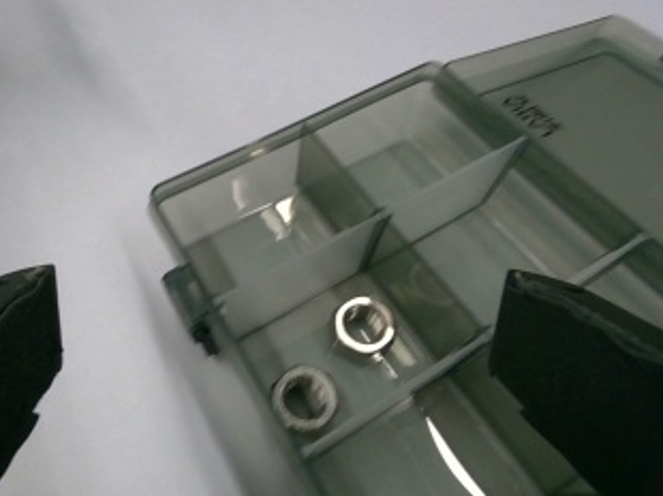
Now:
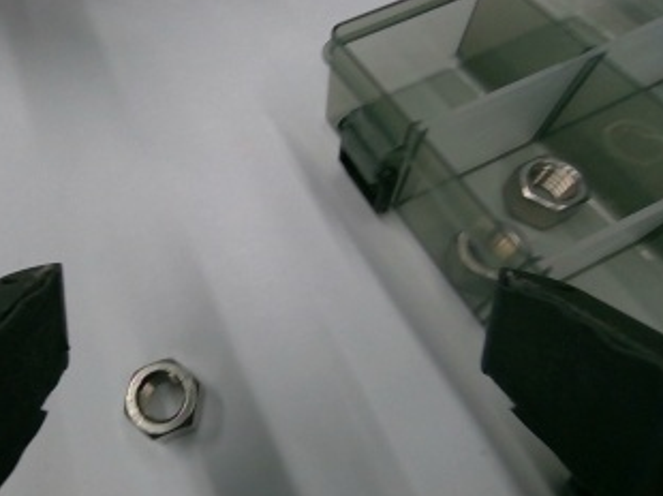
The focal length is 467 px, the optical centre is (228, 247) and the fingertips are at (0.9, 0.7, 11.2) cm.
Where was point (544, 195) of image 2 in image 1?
[358, 335]
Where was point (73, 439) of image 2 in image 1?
out of view
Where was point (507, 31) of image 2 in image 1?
[325, 174]
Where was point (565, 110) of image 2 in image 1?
[376, 251]
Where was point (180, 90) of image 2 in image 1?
[40, 219]
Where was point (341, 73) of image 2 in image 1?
[158, 233]
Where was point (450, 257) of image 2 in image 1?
[266, 407]
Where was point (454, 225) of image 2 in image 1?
[264, 380]
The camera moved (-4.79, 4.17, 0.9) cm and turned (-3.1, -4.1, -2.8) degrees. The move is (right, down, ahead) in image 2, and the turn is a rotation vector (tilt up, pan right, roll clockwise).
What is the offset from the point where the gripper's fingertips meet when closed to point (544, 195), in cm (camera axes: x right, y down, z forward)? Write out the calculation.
Match in image 1: (358, 335)
Lens distortion: small
Corrected for the turn = (358, 335) rotated by (3.1, 4.1, 2.8) degrees = (389, 318)
Shift in x = 389 - 544 = -155 px
Pixels from centre = 389 - 228 = 161 px
Depth = (focal length * move right - pixels from centre * move ahead) / shift = (467 * (-4.79) - 161 * 0.9) / (-155) = (-2236.93 - 144.9) / (-155) = -2381.83 / (-155) = 15.4 cm
Right of the camera = (x - centre x) * depth / focal length = (544 - 228) * 15.4 / 467 = 10.4 cm
Down from the camera = (y - centre y) * depth / focal length = (195 - 247) * 15.4 / 467 = -1.7 cm
Offset = (right, down, depth) - fingertips = (10.4, -1.7, 15.4) - (0.9, 0.7, 11.2) = (9.5, -2.4, 4.2) cm
Between the fingers? no
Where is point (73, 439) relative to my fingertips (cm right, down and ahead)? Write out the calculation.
Match in image 1: out of view, so can't triangulate
Depth by eye ~ 14.2 cm
Right of the camera = (x - centre x) * depth / focal length = (73 - 228) * 14.2 / 467 = -4.7 cm
Down from the camera = (y - centre y) * depth / focal length = (439 - 247) * 14.2 / 467 = 5.8 cm
Offset = (right, down, depth) - fingertips = (-4.7, 5.8, 14.2) - (0.9, 0.7, 11.2) = (-5.6, 5.1, 3.0) cm
Between the fingers? no
